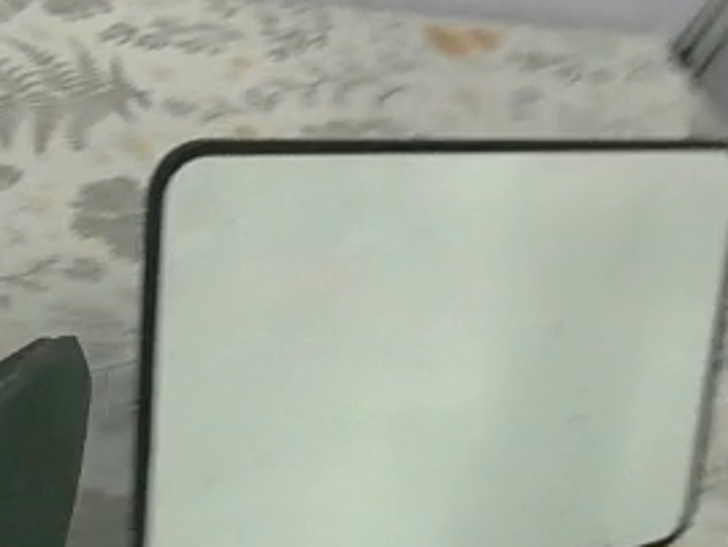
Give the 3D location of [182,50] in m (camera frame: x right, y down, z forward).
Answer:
(-0.116, -0.145, 0.755)

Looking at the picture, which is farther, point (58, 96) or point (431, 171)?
point (58, 96)

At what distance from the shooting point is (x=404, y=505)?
494 mm

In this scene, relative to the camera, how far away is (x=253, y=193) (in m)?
0.416

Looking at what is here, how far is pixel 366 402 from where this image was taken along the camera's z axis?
469 mm

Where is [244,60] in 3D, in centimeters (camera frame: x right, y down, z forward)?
(-7.8, -14.1, 77.3)

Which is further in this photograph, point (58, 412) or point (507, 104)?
point (507, 104)

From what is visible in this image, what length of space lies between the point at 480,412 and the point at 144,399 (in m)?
0.152

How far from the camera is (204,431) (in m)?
0.434

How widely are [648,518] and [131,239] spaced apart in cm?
30.4

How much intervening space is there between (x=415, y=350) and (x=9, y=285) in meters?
0.220

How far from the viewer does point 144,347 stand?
414mm

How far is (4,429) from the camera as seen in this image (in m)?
0.119

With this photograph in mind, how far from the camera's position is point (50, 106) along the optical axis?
2.203 feet

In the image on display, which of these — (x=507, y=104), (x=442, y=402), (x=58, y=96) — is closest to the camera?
(x=442, y=402)

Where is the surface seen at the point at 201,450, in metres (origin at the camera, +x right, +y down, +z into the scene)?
(-0.059, 0.065, 0.435)

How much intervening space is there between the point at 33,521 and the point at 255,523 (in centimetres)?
33.4

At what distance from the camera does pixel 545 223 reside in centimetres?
49.1

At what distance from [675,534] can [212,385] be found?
28.6cm

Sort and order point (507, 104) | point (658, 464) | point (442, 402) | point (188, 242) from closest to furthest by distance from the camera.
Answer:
point (188, 242), point (442, 402), point (658, 464), point (507, 104)

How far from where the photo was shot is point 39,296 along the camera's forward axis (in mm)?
579

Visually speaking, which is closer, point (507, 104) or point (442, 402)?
point (442, 402)

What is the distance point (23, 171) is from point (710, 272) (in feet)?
1.183
